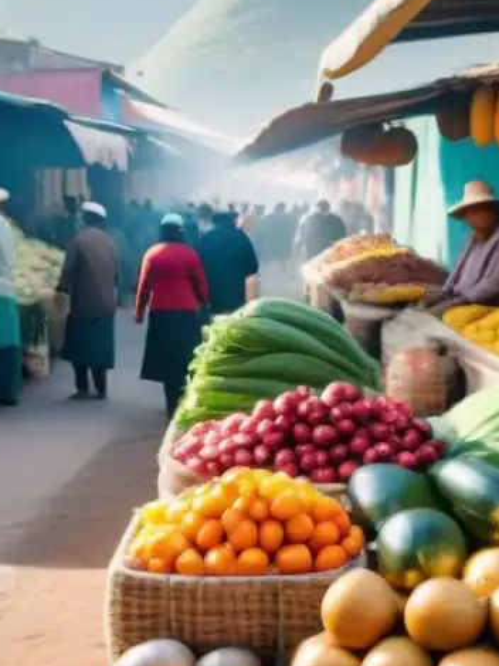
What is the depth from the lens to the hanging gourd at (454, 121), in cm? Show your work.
Edges: (452, 95), (451, 141)
Actual size across the view ≈ 32.5 cm
Apparent size = √((452 - 451)² + (141 - 95)²) = 46 px
Focal length ≈ 1390 px
Distance = focal length × actual size / apparent size = 1390 × 32.5 / 46 = 982.1 cm
